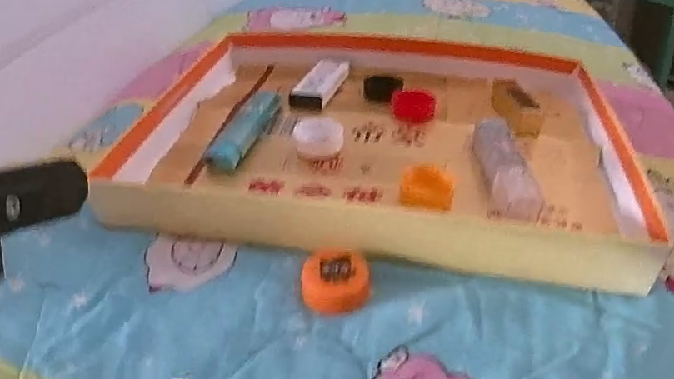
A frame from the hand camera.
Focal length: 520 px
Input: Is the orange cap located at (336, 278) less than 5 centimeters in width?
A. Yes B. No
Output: A.
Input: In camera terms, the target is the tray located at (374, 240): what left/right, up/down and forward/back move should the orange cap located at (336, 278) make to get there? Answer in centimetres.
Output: Right 1.9 centimeters, then up 1.7 centimeters, then forward 1.2 centimeters
